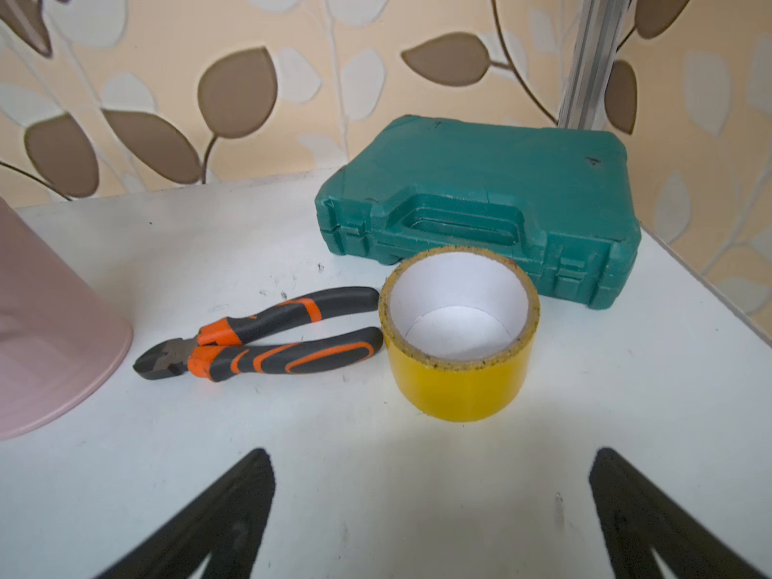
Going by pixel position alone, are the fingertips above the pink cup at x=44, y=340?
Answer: No.
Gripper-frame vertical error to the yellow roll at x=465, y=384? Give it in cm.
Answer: Down: 2.2 cm.
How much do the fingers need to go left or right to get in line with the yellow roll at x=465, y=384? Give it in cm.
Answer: Right: 1.7 cm.
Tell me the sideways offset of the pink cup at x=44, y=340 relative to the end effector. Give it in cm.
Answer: Left: 20.6 cm.
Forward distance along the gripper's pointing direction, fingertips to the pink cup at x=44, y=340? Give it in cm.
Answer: 7.7 cm.
